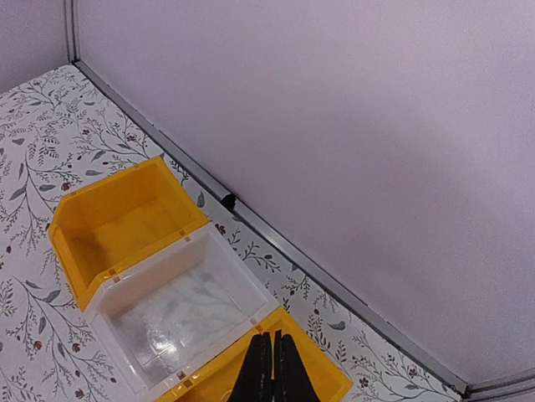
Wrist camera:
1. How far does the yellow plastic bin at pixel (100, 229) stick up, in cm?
7.9
